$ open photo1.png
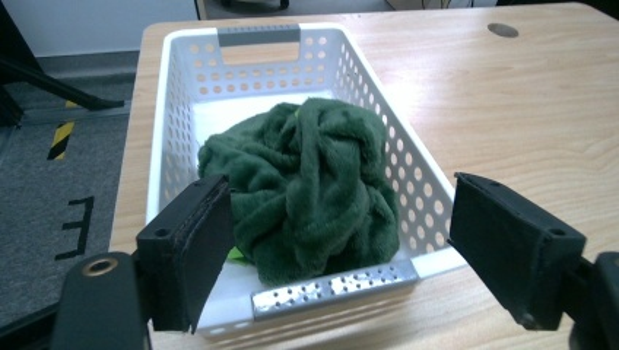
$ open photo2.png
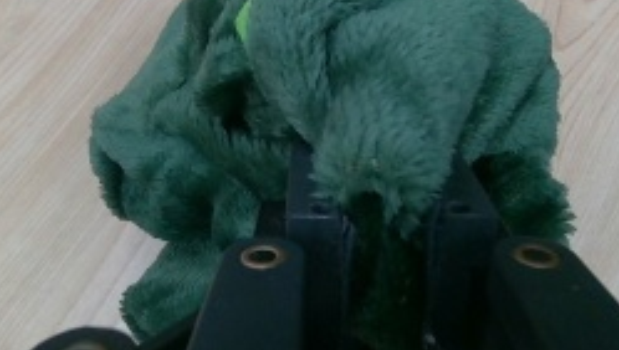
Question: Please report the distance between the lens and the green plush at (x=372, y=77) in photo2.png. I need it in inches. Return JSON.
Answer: {"estimate_in": 3.4}

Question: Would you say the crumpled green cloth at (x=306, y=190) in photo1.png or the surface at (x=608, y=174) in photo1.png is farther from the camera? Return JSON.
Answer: {"estimate": "surface at (x=608, y=174) in photo1.png"}

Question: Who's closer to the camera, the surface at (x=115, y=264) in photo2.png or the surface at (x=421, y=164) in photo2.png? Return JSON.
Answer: {"estimate": "surface at (x=421, y=164) in photo2.png"}

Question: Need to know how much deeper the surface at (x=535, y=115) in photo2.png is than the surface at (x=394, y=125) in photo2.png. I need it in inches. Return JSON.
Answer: {"estimate_in": 0.8}

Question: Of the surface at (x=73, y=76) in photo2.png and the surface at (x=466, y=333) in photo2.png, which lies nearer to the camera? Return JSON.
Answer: {"estimate": "surface at (x=466, y=333) in photo2.png"}

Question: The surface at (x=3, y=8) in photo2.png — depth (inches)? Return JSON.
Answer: {"estimate_in": 10.5}

